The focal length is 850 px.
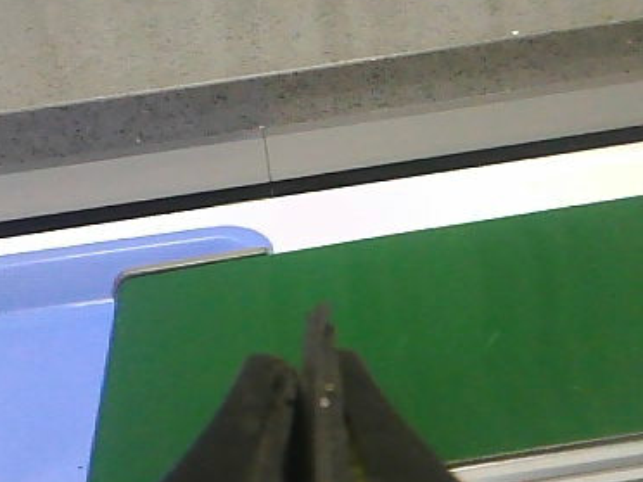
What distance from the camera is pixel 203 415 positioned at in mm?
348

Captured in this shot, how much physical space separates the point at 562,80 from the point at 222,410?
0.529 m

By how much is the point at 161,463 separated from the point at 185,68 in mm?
337

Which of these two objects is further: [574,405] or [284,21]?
[284,21]

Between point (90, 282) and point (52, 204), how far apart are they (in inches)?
4.31

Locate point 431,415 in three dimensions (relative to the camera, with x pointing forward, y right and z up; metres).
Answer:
(0.331, 0.042, -0.067)

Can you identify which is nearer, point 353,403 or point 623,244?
point 353,403

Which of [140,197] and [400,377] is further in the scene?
[140,197]

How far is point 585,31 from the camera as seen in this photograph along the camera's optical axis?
56.3 centimetres

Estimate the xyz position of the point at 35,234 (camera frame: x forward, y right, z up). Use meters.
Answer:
(0.609, -0.207, 0.005)

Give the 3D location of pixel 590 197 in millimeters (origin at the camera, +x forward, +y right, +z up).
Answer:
(561, 176, 29)

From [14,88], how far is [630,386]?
0.458 m

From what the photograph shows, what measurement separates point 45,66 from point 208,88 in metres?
0.149

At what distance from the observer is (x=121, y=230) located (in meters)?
0.599

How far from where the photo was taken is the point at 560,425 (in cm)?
31.9

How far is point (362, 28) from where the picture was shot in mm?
618

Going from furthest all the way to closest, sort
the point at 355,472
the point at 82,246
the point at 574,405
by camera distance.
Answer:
1. the point at 82,246
2. the point at 574,405
3. the point at 355,472

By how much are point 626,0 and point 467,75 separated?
0.418 feet

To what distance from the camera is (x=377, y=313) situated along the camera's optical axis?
0.386m

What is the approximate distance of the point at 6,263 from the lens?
0.522 m

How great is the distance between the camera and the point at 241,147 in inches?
23.40

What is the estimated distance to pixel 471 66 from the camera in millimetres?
571

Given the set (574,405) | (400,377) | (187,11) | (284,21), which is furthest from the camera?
(187,11)
